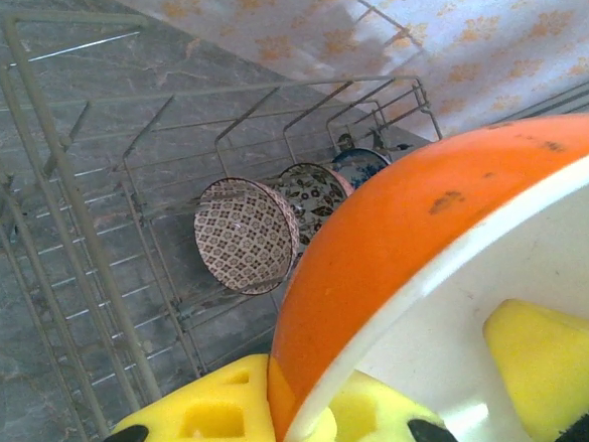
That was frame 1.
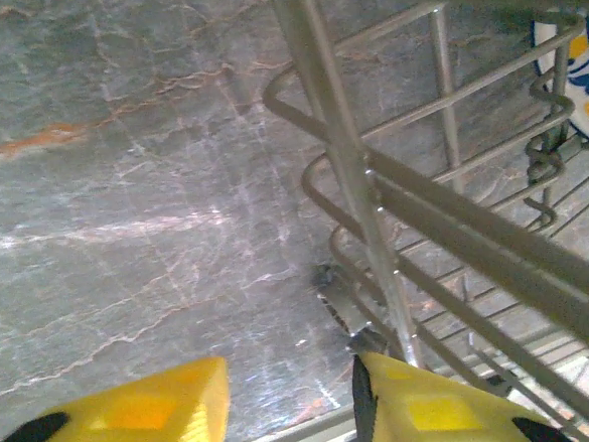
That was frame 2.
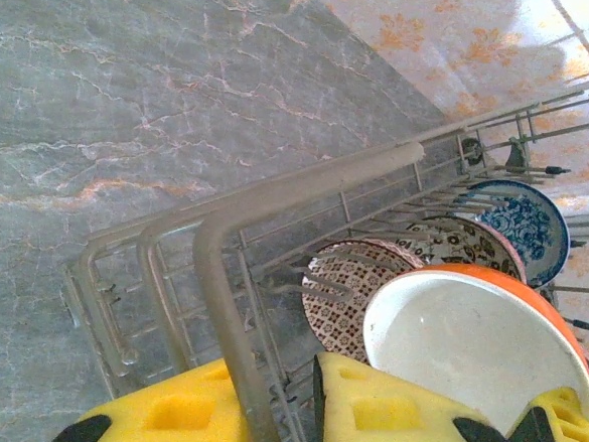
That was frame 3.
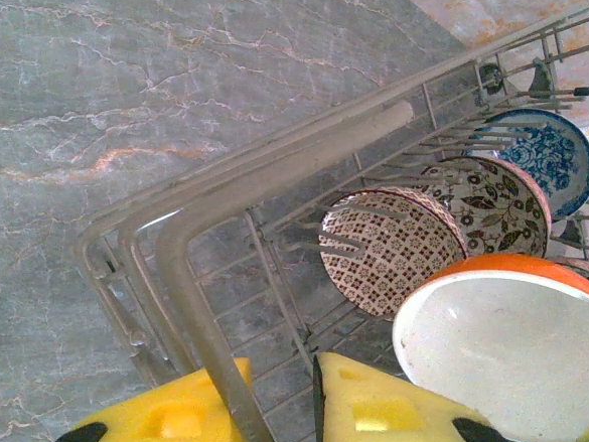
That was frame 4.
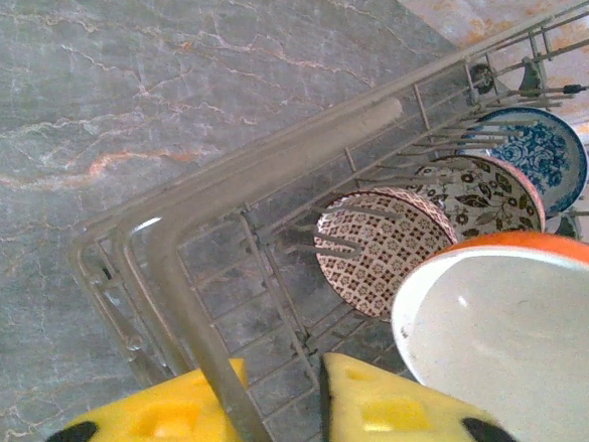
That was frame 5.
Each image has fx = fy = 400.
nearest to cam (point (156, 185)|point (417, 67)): point (156, 185)
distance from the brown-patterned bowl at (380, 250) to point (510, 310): 13.0cm
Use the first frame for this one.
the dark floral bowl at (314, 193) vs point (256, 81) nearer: the dark floral bowl at (314, 193)
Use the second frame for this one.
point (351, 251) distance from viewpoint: 20.0cm
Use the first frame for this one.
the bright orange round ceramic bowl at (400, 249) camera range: 5.9cm
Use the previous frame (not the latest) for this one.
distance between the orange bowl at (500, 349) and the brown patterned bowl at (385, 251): 11.3cm
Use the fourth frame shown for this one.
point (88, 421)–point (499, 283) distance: 21.4cm
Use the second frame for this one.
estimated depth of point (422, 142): 18.9cm
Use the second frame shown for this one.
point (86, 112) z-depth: 11.5cm
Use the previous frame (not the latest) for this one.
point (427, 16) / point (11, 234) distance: 45.8cm
